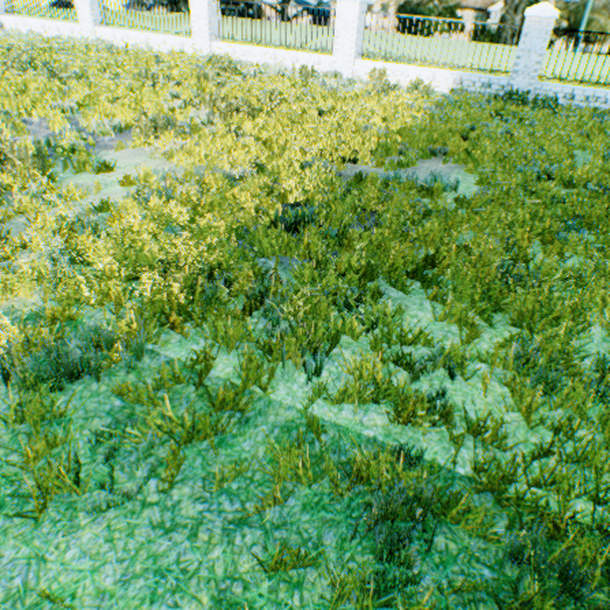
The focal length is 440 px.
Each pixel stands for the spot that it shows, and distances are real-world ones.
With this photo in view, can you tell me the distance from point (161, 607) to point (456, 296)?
2.65 meters

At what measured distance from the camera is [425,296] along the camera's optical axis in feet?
11.7

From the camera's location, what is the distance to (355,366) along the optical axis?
9.01ft

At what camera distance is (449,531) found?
2.03 meters

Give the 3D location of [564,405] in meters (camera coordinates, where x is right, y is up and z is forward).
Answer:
(1.57, -0.60, 2.62)

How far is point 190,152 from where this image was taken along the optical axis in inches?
243

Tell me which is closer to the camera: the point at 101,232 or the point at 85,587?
the point at 85,587

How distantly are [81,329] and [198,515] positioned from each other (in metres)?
1.38

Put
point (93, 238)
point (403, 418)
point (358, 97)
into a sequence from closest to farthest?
point (403, 418), point (93, 238), point (358, 97)

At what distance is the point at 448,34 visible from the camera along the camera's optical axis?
55.1m

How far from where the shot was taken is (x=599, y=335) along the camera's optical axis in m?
3.24

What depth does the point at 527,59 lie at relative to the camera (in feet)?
37.5

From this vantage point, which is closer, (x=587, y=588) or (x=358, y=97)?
(x=587, y=588)

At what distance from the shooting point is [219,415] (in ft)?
8.22

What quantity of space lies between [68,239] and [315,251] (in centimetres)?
217

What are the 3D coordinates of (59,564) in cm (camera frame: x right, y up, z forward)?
(-97, -102, 189)

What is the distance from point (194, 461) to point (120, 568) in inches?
20.1

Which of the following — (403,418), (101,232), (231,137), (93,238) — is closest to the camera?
(403,418)

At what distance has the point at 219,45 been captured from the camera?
15284 millimetres

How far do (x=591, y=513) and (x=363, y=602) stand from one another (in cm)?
116

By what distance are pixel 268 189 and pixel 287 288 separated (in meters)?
2.19

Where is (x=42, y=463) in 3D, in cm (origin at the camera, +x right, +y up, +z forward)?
(-125, -74, 224)

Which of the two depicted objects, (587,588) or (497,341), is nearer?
(587,588)
